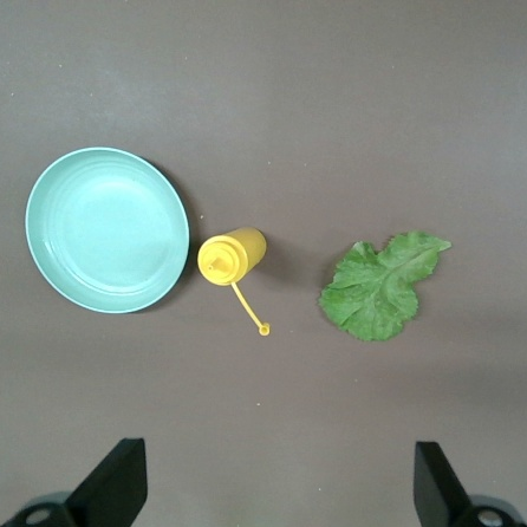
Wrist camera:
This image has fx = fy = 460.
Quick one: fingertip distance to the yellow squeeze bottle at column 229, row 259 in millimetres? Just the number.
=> 274
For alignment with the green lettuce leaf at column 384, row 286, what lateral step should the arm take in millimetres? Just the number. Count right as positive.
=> +99
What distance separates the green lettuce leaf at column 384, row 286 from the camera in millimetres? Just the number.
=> 557
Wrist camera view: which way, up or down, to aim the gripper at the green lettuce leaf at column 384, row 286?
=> up
